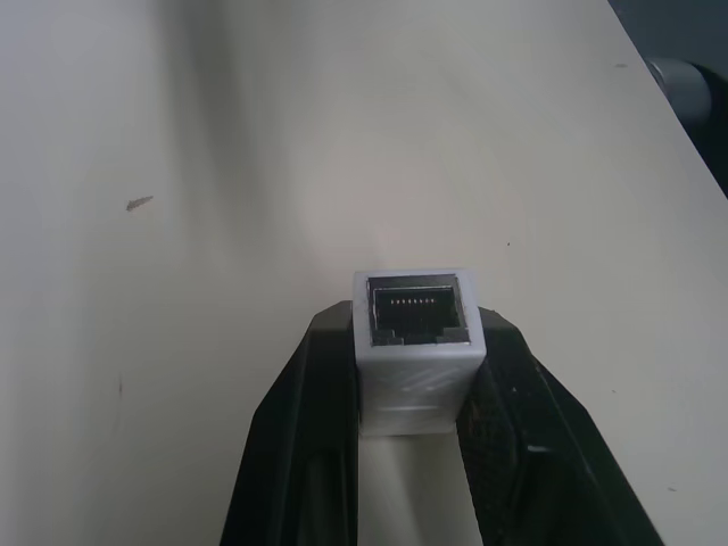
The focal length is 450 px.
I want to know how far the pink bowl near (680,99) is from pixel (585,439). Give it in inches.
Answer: This photo doesn't show any pink bowl.
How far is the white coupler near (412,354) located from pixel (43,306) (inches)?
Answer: about 3.6 in
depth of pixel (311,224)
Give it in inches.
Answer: about 4.7 in
